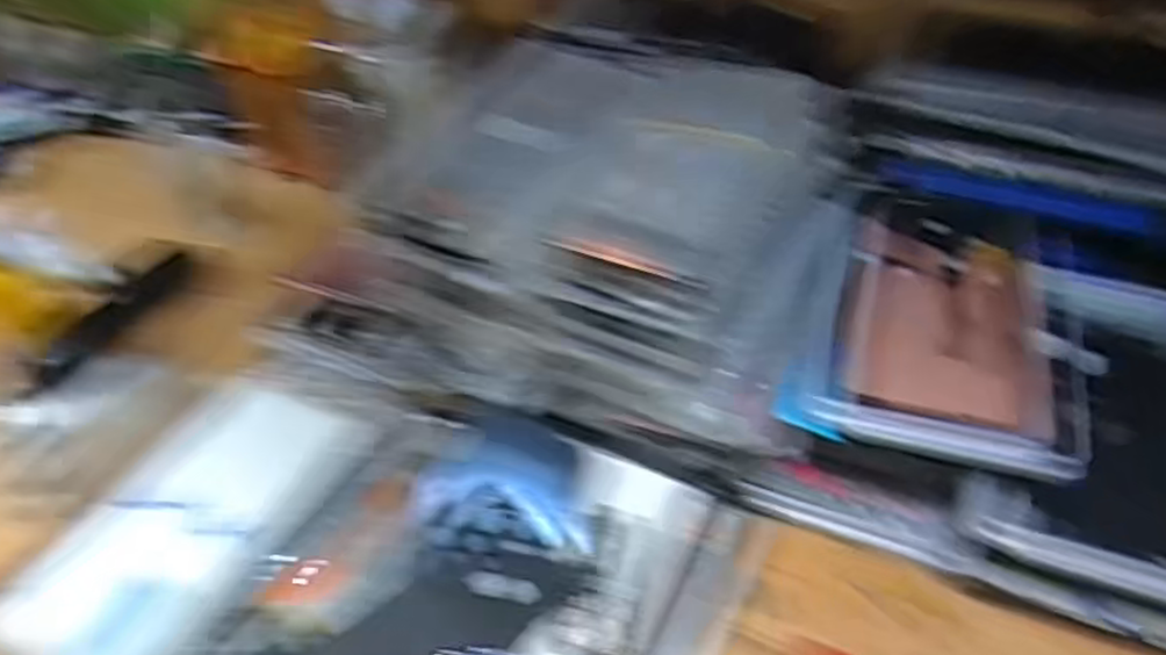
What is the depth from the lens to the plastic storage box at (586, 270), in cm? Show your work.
Edges: (368, 204), (794, 277)
Actual size parallel to the image plane ≈ 23.7 cm
Apparent size = sqrt((794 - 368)^2 + (277 - 204)^2) = 432 px
Focal length ≈ 850 px
Depth = focal length * actual size / apparent size = 850 * 23.7 / 432 = 46.6 cm
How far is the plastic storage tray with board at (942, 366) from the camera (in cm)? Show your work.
Edges: (842, 311), (1106, 370)
Actual size parallel to the image plane ≈ 13.3 cm
Apparent size = sqrt((1106 - 842)^2 + (370 - 311)^2) = 271 px
Depth = focal length * actual size / apparent size = 850 * 13.3 / 271 = 41.7 cm
